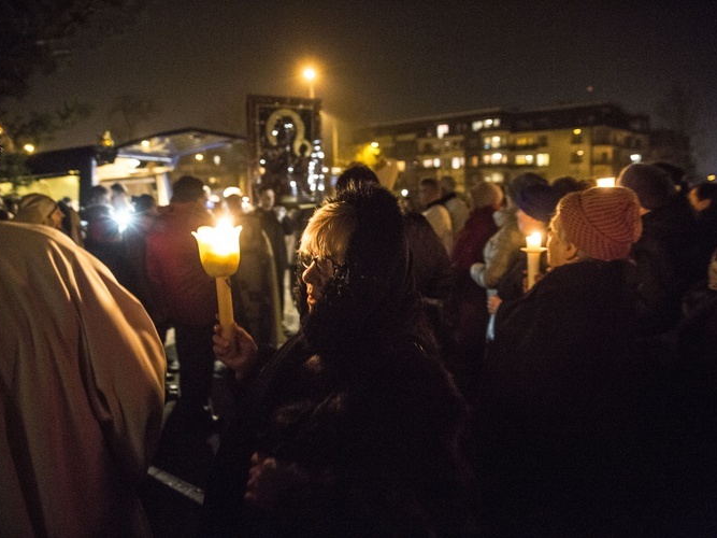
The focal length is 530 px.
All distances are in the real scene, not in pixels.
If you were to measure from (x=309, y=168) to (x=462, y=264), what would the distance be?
2945 mm

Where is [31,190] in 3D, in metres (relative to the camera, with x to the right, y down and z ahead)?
(-8.20, -1.96, 13.18)

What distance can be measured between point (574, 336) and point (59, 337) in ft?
6.98

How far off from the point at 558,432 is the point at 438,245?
92.5 inches

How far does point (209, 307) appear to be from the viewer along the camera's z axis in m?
5.28

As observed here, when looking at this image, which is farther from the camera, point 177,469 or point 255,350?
point 177,469

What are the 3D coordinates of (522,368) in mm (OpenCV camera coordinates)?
(820, 496, 2648)

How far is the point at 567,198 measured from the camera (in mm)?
3047

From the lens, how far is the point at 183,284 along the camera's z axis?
17.1ft

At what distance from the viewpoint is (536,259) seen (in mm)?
3547

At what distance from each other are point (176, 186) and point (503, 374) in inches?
153

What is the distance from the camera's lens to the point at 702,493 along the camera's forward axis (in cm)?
292

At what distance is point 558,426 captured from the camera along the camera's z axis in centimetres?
250

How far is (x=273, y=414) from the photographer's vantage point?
1811 millimetres

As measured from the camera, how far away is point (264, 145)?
723 cm

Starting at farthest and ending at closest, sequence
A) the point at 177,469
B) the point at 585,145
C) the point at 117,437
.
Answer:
the point at 585,145 → the point at 177,469 → the point at 117,437

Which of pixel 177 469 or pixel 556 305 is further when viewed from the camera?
pixel 177 469

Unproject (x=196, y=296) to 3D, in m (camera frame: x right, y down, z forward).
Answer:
(-1.61, 0.27, 5.23)

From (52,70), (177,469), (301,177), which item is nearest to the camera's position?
(177,469)

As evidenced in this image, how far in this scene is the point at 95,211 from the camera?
7240 mm

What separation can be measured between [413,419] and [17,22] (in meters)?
11.5

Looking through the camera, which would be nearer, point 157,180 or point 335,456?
point 335,456

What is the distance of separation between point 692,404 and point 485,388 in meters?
1.12
